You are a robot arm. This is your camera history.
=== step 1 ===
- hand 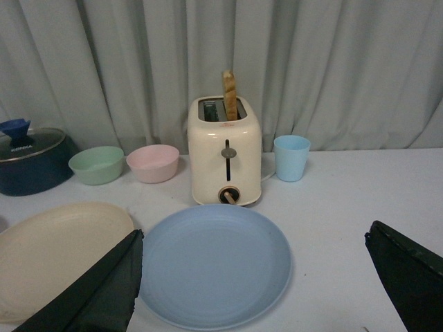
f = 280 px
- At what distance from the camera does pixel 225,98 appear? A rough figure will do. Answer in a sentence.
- The depth is 50 centimetres.
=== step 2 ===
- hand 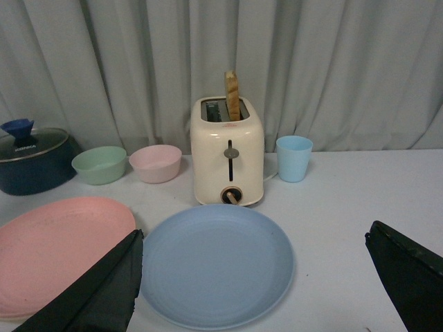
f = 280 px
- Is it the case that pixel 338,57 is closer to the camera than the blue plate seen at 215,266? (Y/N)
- N
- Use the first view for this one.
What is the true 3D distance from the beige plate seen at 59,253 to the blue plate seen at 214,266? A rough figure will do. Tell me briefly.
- 25 centimetres
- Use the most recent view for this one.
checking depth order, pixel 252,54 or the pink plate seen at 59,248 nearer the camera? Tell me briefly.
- The pink plate seen at 59,248.
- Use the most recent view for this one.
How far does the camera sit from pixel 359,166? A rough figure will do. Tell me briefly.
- Roughly 65 centimetres from the viewpoint.
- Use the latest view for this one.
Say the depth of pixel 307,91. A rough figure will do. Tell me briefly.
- About 61 centimetres from the camera.
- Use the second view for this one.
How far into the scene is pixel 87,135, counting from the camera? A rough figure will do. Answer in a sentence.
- I'd estimate 66 centimetres.
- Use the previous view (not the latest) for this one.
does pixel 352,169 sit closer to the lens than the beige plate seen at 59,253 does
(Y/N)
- N
